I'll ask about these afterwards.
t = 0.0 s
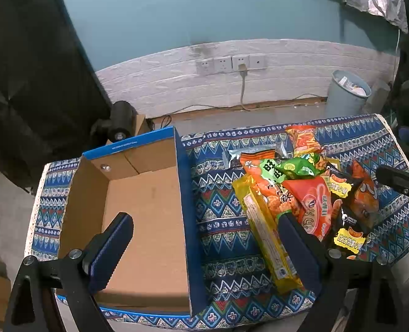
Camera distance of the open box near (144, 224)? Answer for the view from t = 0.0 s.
roughly 36.3 cm
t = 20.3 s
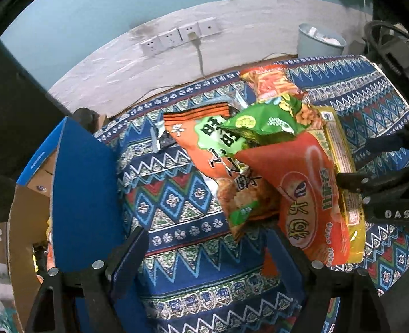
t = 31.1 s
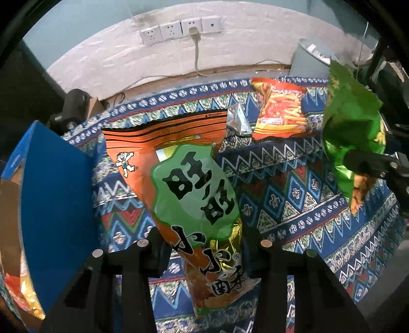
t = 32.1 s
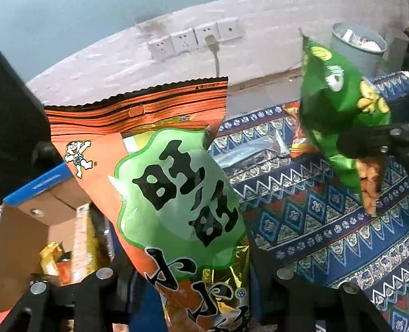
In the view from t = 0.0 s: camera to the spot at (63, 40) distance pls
roughly 48.2 cm
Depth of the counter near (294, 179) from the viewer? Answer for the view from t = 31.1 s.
roughly 17.7 cm
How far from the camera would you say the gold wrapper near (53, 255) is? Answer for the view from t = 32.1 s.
roughly 28.3 cm
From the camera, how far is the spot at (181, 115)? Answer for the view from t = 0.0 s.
roughly 104.7 cm
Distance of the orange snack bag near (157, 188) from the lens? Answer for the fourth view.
roughly 7.5 cm
